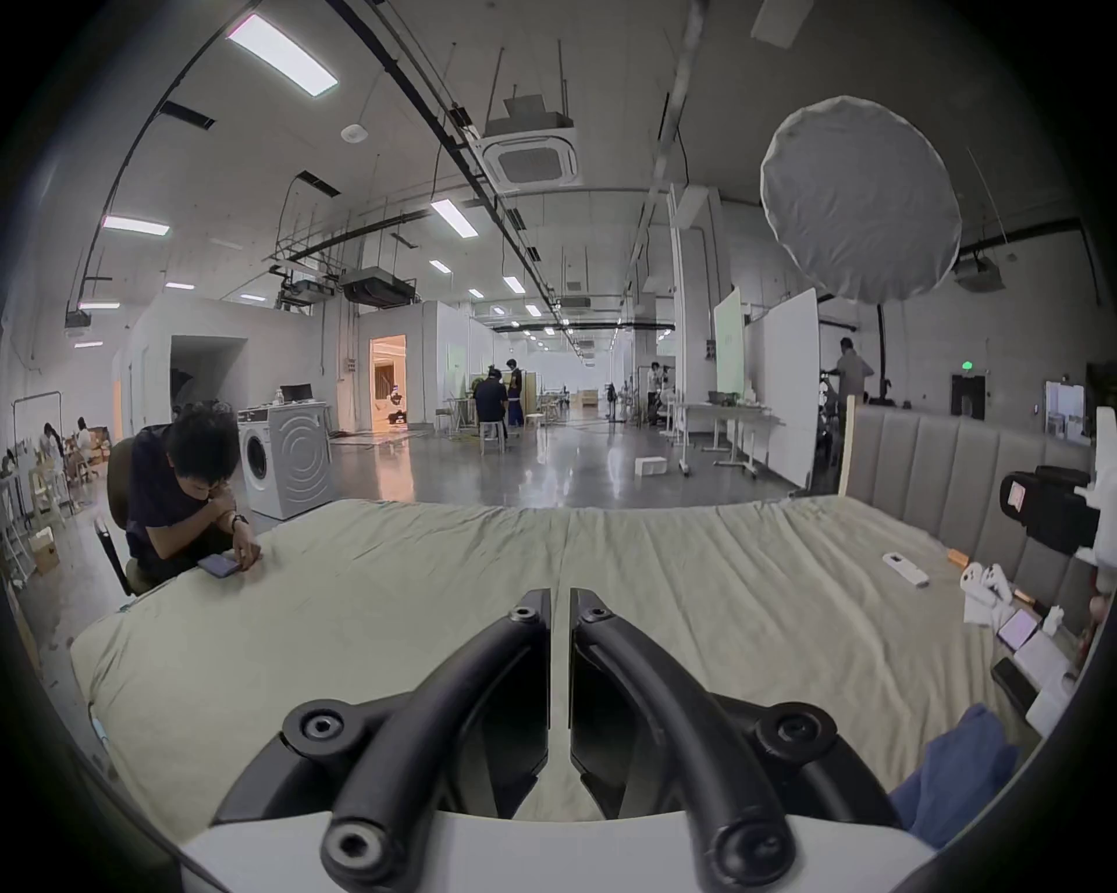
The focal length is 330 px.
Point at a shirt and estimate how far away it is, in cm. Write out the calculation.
Position in the image: (490, 395)
Edges: (491, 378), (491, 421)
Size in the image = 421 - 378 = 43 px
Physical size ≈ 58.7 cm
Depth = focal length · physical size / size in the image = 330 · 58.7 / 43 = 450.5 cm
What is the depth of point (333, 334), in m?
6.000
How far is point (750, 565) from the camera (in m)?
0.624
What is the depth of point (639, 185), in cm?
475.5
